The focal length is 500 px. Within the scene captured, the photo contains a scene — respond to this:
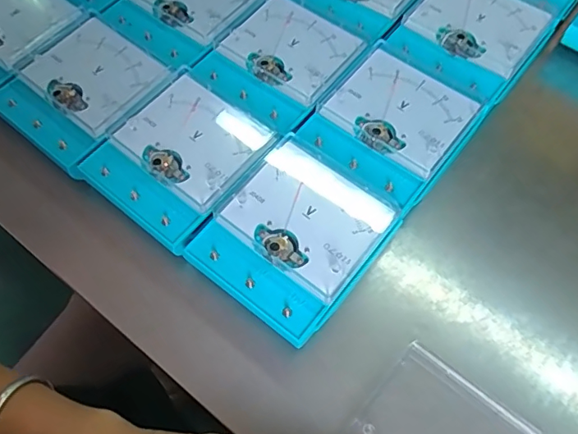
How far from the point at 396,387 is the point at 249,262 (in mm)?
124

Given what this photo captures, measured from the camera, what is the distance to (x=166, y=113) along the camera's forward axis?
1.218ft

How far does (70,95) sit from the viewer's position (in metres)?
0.378

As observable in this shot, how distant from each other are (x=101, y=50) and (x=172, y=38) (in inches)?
2.26

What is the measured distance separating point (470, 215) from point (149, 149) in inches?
9.44

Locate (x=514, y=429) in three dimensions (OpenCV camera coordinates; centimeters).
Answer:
(13.6, 12.9, 30.6)

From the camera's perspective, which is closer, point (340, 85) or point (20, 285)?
point (340, 85)

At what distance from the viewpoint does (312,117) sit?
378 mm

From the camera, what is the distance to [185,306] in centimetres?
34.3

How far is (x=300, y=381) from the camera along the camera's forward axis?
0.319m

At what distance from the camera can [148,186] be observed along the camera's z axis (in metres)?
0.348

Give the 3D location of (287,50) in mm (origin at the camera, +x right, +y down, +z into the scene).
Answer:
(-2, -133, 403)

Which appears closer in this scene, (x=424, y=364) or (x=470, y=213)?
(x=424, y=364)

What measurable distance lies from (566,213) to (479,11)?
6.99 inches

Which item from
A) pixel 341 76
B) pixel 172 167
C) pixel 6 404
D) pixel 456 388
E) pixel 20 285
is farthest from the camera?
pixel 20 285

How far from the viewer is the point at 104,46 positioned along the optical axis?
397 millimetres

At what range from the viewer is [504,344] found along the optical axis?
334mm

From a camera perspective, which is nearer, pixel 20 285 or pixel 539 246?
pixel 539 246

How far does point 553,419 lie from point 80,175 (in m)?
0.357

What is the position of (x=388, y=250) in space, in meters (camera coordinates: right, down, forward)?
(0.070, 0.024, 0.359)

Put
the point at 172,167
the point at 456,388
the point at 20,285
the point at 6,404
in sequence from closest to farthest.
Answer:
the point at 6,404 → the point at 456,388 → the point at 172,167 → the point at 20,285

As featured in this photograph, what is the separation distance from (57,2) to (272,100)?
8.08 inches

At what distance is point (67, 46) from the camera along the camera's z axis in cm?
39.5
